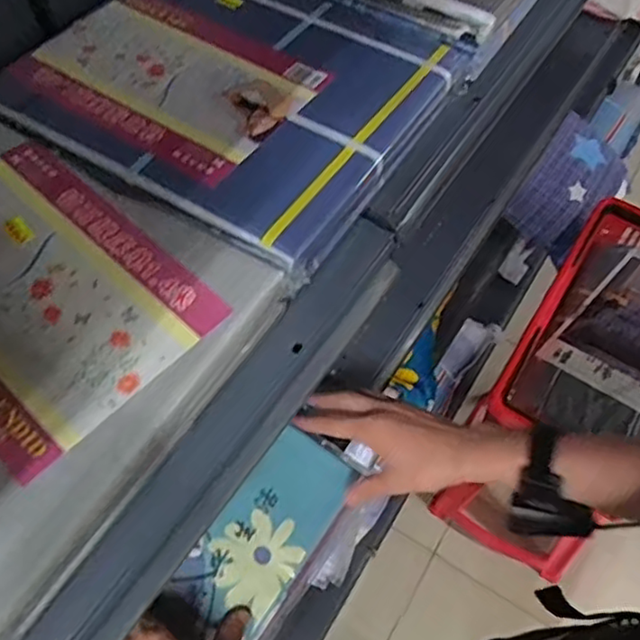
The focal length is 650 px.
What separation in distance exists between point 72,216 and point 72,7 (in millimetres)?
240

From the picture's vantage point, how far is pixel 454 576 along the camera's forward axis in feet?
4.871

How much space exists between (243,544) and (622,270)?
761 mm

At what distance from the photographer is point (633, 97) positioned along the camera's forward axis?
1786mm

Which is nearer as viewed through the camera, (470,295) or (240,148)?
(240,148)

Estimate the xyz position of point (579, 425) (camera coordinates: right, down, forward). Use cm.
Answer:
(37.8, 15.3, 93.2)

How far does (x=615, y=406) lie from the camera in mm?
914

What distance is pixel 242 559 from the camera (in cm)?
62.7

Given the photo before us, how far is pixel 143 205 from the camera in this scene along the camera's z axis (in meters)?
0.423

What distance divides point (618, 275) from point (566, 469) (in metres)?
0.643

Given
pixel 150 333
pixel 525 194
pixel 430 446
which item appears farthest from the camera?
pixel 525 194

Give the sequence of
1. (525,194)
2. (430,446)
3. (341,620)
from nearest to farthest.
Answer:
(430,446)
(525,194)
(341,620)

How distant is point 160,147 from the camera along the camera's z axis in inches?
17.31

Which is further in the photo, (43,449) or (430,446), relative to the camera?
(430,446)

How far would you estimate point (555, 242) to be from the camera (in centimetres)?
127.6

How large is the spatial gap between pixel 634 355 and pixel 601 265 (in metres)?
0.173

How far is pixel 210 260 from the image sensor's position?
39.9 centimetres

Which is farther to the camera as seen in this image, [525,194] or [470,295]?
[470,295]

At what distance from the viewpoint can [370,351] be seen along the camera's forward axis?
1006 mm

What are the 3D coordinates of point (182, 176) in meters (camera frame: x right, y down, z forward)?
(-0.090, -0.094, 0.427)

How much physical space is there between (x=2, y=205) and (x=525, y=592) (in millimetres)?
1405

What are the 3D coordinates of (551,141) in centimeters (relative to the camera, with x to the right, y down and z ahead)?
(44.5, -34.4, 121.9)

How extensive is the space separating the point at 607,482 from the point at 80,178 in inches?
17.19
